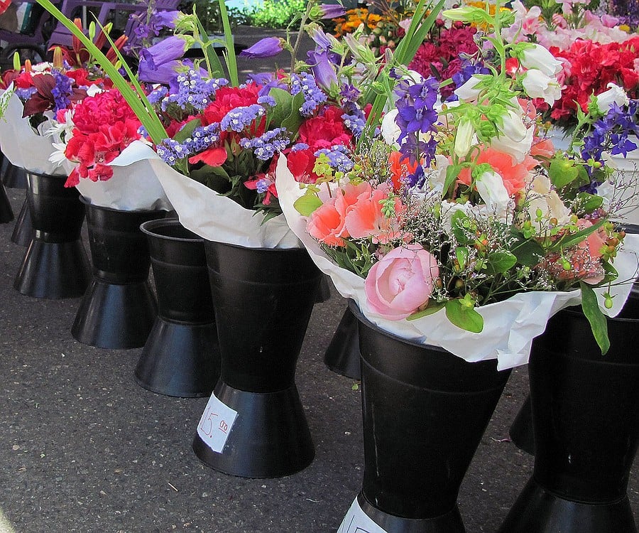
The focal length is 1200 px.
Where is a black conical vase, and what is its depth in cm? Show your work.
Position in the image: (259, 358)
Endpoints: (257, 475), (261, 249)
Size in pixels = √((261 − 257)² + (475 − 249)²) = 226 px
Real size ≈ 30.9 cm
Depth = focal length × real size / size in pixels = 1200 × 30.9 / 226 = 164.1 cm
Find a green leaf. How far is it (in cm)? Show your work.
Position in the image: (595, 317)
Endpoints: (582, 281), (606, 352)
Size in pixels = √((606 − 582)² + (352 − 281)²) = 75 px
Real size ≈ 7.6 cm
Depth = focal length × real size / size in pixels = 1200 × 7.6 / 75 = 121.6 cm
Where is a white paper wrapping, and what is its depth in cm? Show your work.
Position in the image: (220, 214)
Endpoints: (150, 163), (301, 246)
Size in pixels = √((301 − 150)² + (246 − 163)²) = 172 px
Real size ≈ 21.8 cm
Depth = focal length × real size / size in pixels = 1200 × 21.8 / 172 = 152.1 cm
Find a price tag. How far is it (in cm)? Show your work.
Position in the image: (216, 423)
Endpoints: (213, 450), (214, 394)
Size in pixels = √((214 − 213)² + (450 − 394)²) = 56 px
Real size ≈ 7.8 cm
Depth = focal length × real size / size in pixels = 1200 × 7.8 / 56 = 167.1 cm
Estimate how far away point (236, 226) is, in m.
1.519
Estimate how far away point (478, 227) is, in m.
1.199
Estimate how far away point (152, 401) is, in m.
1.877
